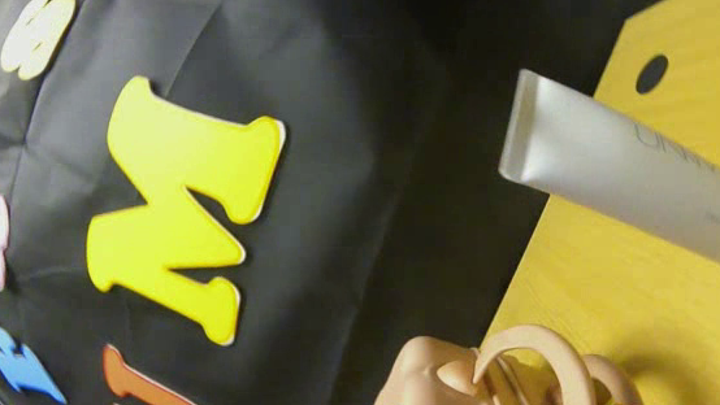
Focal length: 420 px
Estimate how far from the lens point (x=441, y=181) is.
about 19.1 in
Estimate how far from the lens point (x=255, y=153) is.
about 20.5 in
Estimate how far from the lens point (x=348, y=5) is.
about 18.9 in
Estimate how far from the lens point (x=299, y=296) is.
about 21.0 in
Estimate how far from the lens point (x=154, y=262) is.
about 22.6 in
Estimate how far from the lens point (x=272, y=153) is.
about 20.4 in
